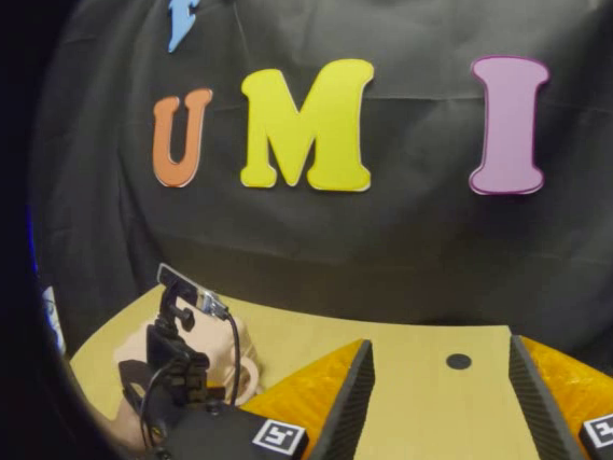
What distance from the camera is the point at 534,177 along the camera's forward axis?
0.617 metres

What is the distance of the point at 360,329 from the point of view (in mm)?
865

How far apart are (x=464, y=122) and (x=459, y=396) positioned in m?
0.634

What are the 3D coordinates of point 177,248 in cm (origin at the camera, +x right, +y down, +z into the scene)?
(-42.9, 6.3, 109.4)

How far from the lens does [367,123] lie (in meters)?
0.733

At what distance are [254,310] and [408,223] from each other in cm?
53.2

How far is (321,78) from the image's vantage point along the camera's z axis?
75.7cm

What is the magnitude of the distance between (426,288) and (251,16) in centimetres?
95.2

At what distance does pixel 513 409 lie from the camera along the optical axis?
1.637 feet

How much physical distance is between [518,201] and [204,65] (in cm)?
95.9

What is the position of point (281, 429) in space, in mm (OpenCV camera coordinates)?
(-12, 59, 81)

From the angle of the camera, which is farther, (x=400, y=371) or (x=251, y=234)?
(x=251, y=234)

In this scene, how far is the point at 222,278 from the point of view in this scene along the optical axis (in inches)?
40.78

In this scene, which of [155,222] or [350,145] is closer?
[350,145]

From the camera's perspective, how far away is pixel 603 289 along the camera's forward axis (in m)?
0.659

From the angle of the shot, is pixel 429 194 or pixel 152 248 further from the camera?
pixel 152 248

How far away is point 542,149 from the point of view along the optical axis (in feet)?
1.973

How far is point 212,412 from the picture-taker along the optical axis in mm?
89

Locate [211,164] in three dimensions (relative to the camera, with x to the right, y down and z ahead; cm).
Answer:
(-28.0, -20.4, 97.0)

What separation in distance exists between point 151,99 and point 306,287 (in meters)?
0.849

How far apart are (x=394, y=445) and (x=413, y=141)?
66.8cm
